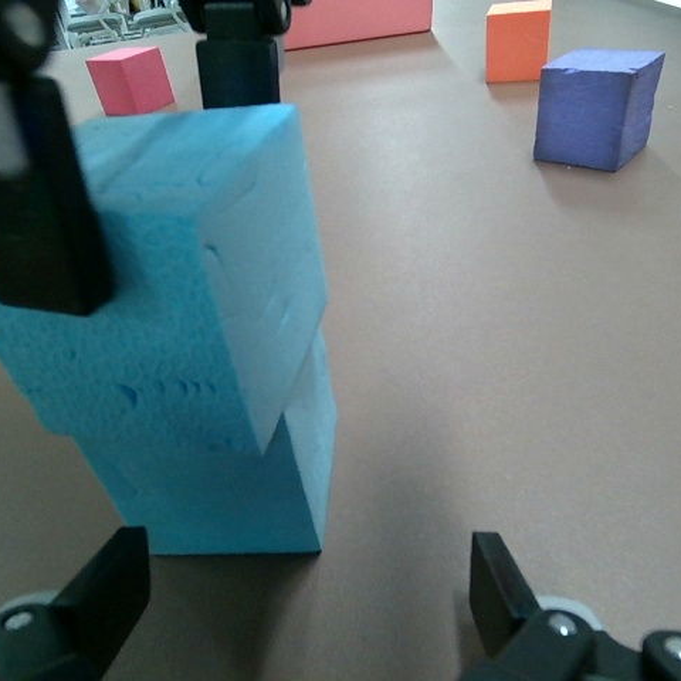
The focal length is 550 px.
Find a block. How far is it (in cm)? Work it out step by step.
Position in the image: (595, 114)
Edges: (586, 166), (605, 50)
Size in the image = √((605 - 586)² + (166 - 50)²) = 118 px
Physical size ≈ 7.7 cm
Depth = focal length × physical size / size in the image = 550 × 7.7 / 118 = 35.9 cm
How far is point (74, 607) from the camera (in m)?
0.112
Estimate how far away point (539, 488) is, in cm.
18.4
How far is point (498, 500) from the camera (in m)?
0.182
